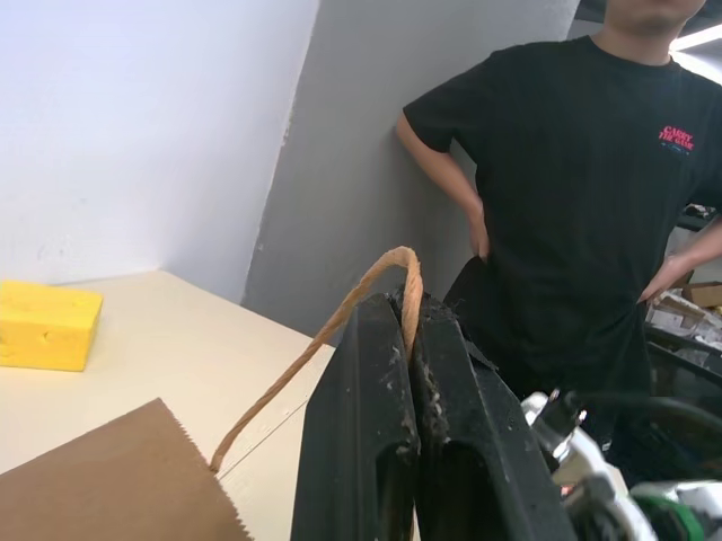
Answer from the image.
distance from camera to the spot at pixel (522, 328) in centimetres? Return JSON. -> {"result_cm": 88.2}
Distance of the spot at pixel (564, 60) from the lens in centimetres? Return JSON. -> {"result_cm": 82.0}
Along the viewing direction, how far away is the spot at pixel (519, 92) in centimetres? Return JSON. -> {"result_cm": 83.2}
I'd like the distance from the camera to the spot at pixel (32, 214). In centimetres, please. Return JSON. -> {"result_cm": 59.4}
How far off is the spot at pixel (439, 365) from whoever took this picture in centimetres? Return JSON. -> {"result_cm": 6.7}
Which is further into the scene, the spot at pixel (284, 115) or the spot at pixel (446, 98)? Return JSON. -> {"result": "spot at pixel (284, 115)"}
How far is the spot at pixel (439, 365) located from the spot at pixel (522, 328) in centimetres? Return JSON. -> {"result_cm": 87.7}
